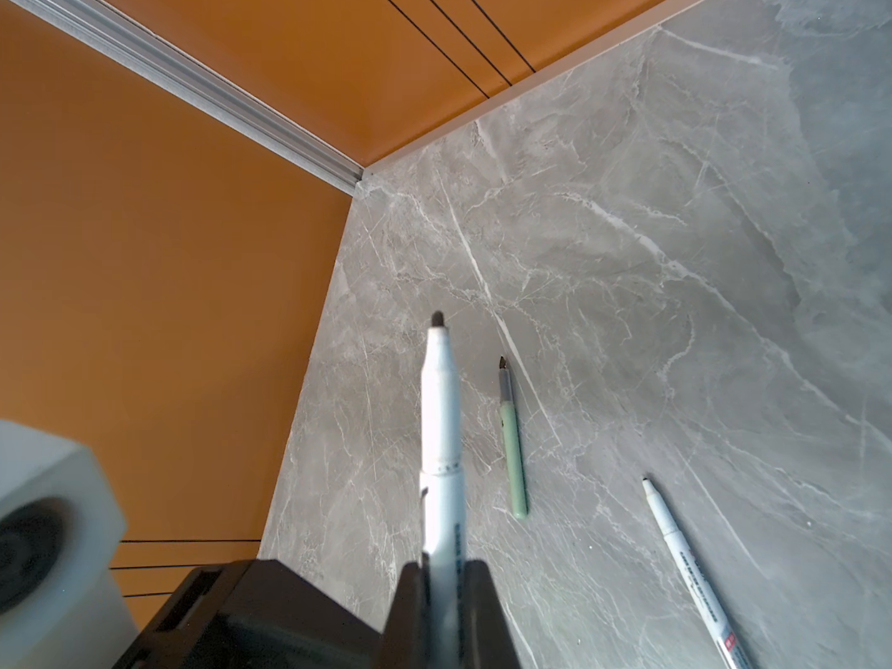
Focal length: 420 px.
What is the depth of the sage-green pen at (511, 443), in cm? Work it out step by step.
Actual size ≈ 12.1 cm
Endpoints: (501, 357), (521, 518)
Apparent size = √((521 - 501)² + (518 - 357)²) = 162 px
Distance = focal length · actual size / apparent size = 420 · 12.1 / 162 = 31.4 cm
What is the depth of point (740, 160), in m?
0.261
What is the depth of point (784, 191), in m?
0.239
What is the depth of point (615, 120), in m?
0.342
